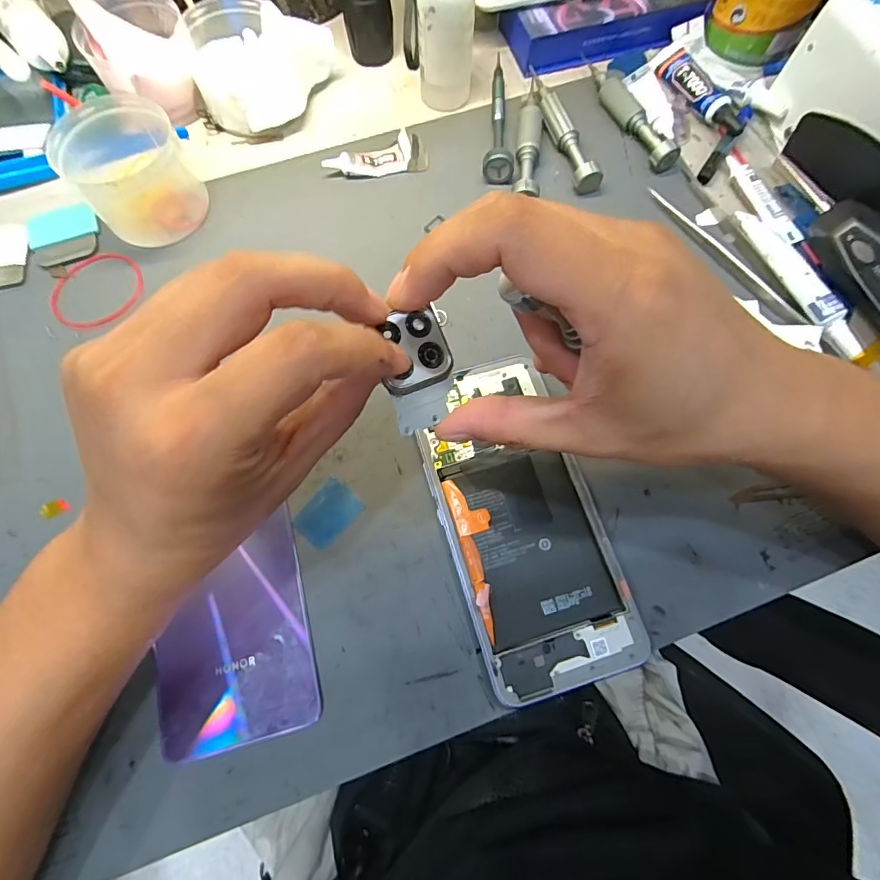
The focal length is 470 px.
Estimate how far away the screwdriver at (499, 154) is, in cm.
31.2
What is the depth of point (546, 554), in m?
0.224
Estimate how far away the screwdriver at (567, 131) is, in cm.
30.9
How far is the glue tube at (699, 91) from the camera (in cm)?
32.2
